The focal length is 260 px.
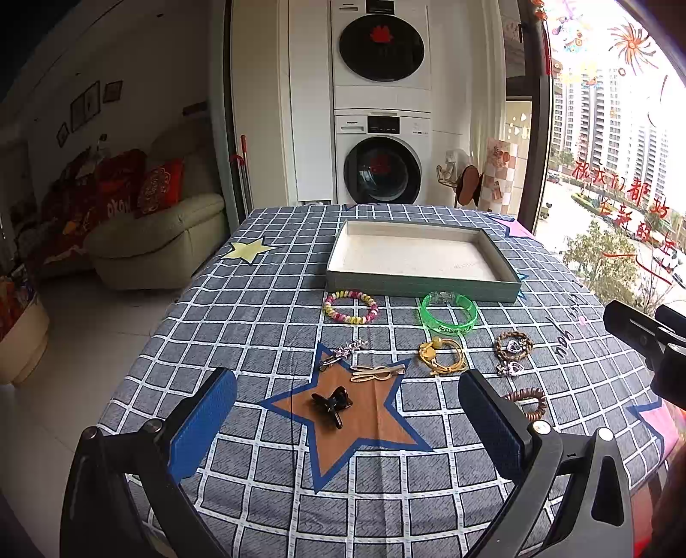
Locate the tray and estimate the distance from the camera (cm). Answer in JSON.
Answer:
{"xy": [422, 286], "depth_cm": 35.1}

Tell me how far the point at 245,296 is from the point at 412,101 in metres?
1.54

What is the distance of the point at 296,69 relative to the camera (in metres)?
1.14

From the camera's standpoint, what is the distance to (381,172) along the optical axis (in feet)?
4.75

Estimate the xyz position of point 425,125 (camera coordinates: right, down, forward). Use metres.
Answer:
(0.488, -1.031, 1.333)

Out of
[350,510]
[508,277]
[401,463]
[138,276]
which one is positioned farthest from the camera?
[138,276]

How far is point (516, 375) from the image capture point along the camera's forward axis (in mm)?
241

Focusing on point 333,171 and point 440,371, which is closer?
point 440,371

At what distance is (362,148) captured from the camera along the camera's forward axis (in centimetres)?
140.1

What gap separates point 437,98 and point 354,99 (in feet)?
1.70

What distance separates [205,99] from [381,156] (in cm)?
158.4

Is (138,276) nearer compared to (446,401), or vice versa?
(446,401)

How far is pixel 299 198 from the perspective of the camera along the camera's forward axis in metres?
1.67

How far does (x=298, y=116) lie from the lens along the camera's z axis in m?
1.34

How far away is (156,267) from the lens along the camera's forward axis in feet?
3.60

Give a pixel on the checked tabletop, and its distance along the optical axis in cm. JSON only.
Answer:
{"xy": [266, 317], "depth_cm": 33.8}

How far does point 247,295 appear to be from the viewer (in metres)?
0.38

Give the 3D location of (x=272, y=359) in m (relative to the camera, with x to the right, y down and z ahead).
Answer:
(-0.082, 0.074, 0.281)

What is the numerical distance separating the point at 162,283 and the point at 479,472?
1.48 m
